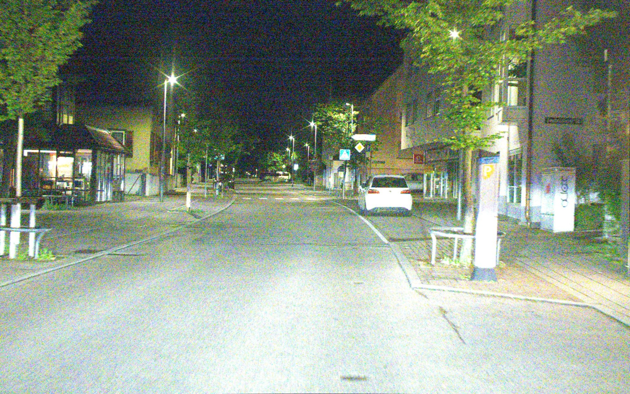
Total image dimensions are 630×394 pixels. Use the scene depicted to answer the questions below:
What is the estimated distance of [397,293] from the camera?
14942mm

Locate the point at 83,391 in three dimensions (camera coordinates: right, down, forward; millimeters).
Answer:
(-1646, 1416, 8066)

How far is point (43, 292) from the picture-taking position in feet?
48.6

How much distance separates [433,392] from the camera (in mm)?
8291

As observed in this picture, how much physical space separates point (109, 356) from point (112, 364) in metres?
0.47

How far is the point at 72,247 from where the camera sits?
72.8 feet

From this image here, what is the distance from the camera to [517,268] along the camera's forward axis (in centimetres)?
1857

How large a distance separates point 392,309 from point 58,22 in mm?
9187

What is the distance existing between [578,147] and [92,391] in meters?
23.4

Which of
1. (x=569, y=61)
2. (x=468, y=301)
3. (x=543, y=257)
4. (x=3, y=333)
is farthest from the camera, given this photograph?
(x=569, y=61)

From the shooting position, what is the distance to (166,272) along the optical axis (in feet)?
57.9

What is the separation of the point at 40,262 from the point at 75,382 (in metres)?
10.2

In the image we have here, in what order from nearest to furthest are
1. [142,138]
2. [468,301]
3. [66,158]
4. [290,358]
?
[290,358]
[468,301]
[66,158]
[142,138]

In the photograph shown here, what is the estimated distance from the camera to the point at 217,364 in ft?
30.6

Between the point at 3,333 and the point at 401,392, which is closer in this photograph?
the point at 401,392

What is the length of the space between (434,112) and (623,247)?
130 feet

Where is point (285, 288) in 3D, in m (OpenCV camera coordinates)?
(-0.38, 1.31, 15.58)

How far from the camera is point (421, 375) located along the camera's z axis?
8.98 metres

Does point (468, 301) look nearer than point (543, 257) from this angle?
Yes

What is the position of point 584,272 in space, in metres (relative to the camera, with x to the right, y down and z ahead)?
(4.27, 1.24, 17.71)

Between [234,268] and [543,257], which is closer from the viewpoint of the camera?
[234,268]

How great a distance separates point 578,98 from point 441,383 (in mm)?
23559

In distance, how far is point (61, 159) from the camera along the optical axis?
55597mm
